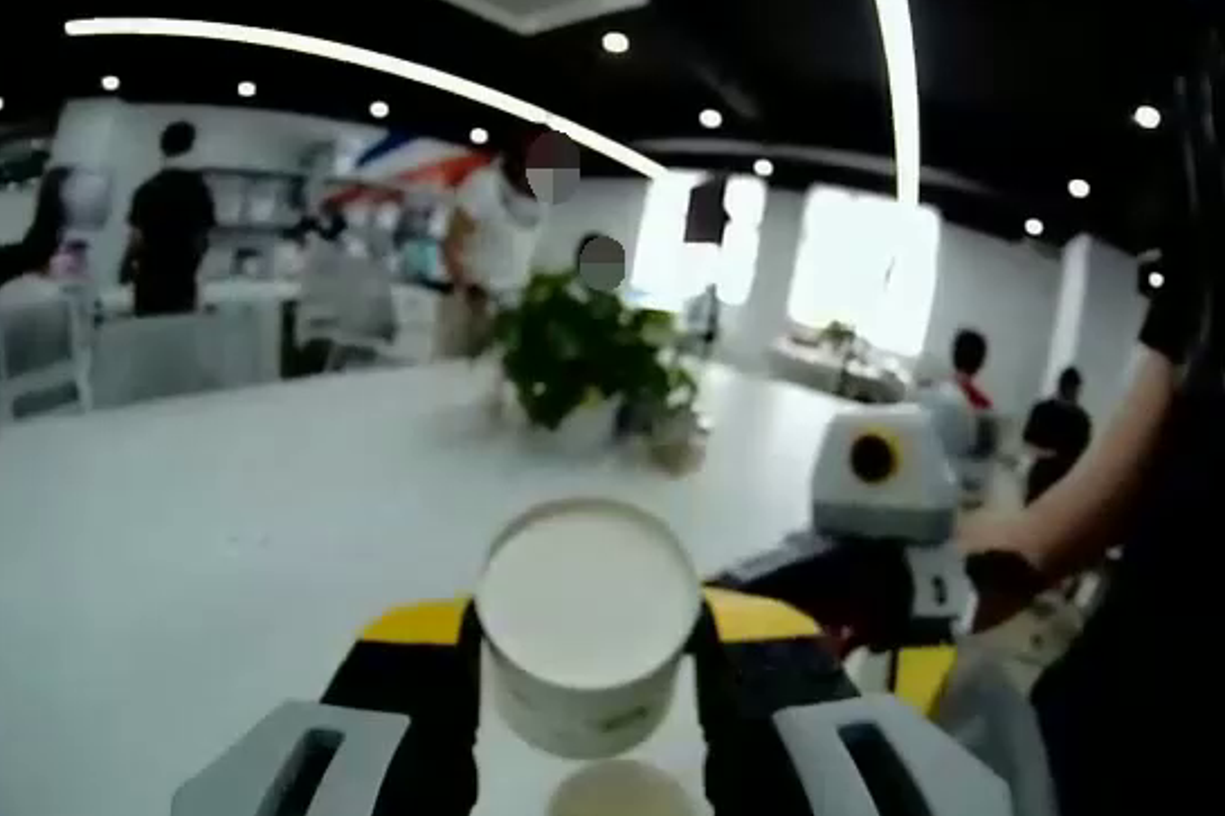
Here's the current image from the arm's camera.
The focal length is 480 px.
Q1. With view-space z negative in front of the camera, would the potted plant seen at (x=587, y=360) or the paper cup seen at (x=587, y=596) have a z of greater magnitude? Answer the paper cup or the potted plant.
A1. the potted plant

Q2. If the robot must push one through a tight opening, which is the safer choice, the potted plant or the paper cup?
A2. the paper cup

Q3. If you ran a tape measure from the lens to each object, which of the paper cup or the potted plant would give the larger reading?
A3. the potted plant

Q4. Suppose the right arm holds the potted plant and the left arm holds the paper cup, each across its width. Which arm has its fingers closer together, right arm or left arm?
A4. left arm

